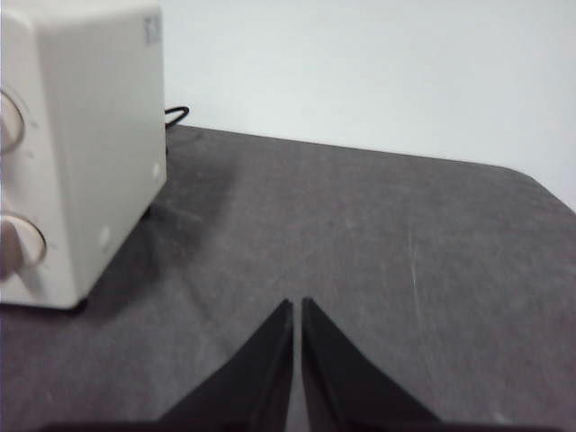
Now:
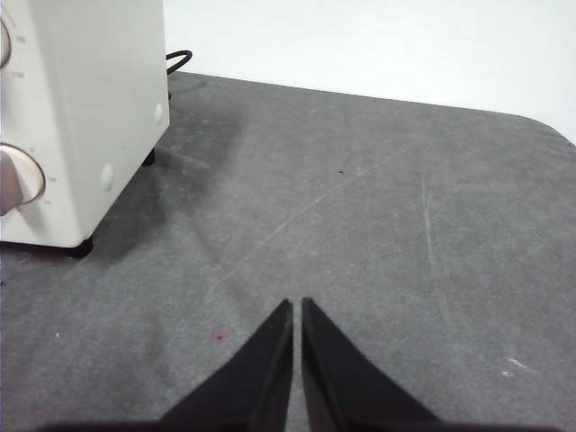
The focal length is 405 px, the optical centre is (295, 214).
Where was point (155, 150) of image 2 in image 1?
[150, 207]
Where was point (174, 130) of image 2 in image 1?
[170, 184]
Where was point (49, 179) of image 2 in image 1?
[50, 245]
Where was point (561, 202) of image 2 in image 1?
[543, 252]
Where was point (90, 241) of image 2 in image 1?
[85, 300]
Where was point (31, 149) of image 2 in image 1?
[34, 218]
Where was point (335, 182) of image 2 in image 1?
[324, 234]
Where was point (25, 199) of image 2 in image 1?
[25, 263]
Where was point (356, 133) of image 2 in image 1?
[346, 185]
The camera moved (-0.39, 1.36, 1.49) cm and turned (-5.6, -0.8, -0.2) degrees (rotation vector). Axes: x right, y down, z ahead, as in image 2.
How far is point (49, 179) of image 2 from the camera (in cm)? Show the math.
In image 1: (50, 245)
Lens distortion: small
With the camera's turn undone = (50, 245) rotated by (5.6, 0.8, 0.2) degrees = (58, 204)
Parallax in y = 204 - 179 = 25 px
Pixels from centre = 204 - 214 = -10 px
Depth = (focal length * move down - pixels from centre * move ahead) / parallax = (405 * 1.36 - (-10) * 1.49) / 25 = (550.8 - (-14.9)) / 25 = 565.7 / 25 = 22.6 cm
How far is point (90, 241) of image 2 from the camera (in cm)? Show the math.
In image 1: (85, 300)
Lens distortion: small
With the camera's turn undone = (85, 300) rotated by (5.6, 0.8, 0.2) degrees = (95, 258)
Parallax in y = 258 - 241 = 17 px
Pixels from centre = 258 - 214 = 44 px
Depth = (focal length * move down - pixels from centre * move ahead) / parallax = (405 * 1.36 - 44 * 1.49) / 17 = (550.8 - 65.56) / 17 = 485.24 / 17 = 28.5 cm
